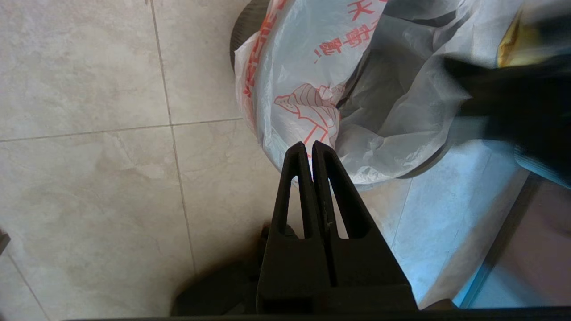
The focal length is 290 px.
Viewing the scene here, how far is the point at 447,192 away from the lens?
2.993 ft

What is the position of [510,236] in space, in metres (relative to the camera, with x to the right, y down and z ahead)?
(0.891, 0.284, 1.133)

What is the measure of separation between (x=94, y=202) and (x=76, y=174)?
0.208 ft

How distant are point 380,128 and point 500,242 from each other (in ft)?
3.763

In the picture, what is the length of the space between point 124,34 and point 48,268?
0.472 metres

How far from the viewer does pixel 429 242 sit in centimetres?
102.4

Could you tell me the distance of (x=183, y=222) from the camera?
2.039ft

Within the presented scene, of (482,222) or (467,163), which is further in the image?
(482,222)

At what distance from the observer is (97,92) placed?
457 millimetres

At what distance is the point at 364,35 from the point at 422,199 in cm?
71.9

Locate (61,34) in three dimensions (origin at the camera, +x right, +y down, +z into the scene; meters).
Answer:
(-0.316, -0.184, 0.408)

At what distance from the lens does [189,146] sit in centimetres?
55.0

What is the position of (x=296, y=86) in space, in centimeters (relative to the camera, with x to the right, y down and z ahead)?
(1.3, -8.4, 31.2)

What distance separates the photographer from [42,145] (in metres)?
0.462

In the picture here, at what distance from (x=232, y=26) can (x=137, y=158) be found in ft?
0.943

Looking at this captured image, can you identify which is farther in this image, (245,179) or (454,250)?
(454,250)

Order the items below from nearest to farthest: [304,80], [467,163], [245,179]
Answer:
[304,80] < [245,179] < [467,163]

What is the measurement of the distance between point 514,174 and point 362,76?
0.909 metres

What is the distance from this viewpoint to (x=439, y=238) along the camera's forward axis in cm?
103.5

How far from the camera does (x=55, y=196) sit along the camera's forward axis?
0.506 m

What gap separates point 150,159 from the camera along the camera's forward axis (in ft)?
1.756

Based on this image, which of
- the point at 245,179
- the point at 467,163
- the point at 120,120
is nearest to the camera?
the point at 120,120

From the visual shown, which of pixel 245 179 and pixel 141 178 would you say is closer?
pixel 141 178
